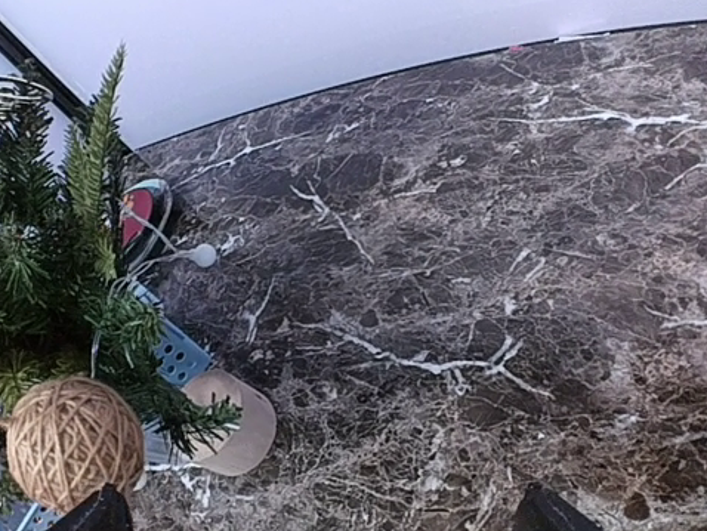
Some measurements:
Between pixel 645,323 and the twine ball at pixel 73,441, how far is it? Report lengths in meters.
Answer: 0.330 meters
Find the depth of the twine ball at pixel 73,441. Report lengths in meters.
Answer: 0.145 meters
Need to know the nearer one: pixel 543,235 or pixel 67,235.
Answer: pixel 67,235
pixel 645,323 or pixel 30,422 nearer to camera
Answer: pixel 30,422
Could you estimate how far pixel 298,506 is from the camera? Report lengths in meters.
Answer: 0.343 meters
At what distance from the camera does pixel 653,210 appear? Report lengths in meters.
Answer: 0.340 meters
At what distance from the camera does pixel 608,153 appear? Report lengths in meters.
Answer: 0.388 meters
